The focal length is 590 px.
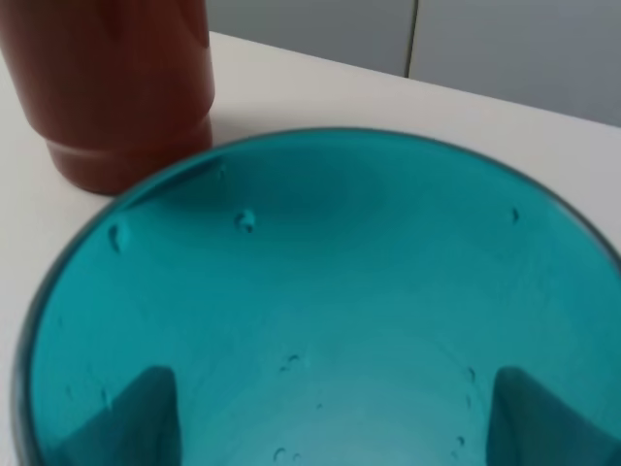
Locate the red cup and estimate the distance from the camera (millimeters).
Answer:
(108, 87), 196 millimeters

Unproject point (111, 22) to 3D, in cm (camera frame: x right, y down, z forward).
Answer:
(-6.1, -6.4, 18.0)

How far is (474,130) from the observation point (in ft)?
0.899

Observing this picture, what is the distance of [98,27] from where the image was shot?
18.1 centimetres

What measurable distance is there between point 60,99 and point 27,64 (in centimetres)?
1.4

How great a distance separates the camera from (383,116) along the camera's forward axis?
28.4 centimetres

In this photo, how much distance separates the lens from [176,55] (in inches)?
7.88

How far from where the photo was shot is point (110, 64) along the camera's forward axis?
0.624 feet

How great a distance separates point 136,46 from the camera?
0.620 ft

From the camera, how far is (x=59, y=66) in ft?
0.620

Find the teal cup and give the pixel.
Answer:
[320,292]

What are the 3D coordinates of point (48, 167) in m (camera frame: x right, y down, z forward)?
(-0.113, -0.029, 0.254)

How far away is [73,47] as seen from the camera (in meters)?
0.185
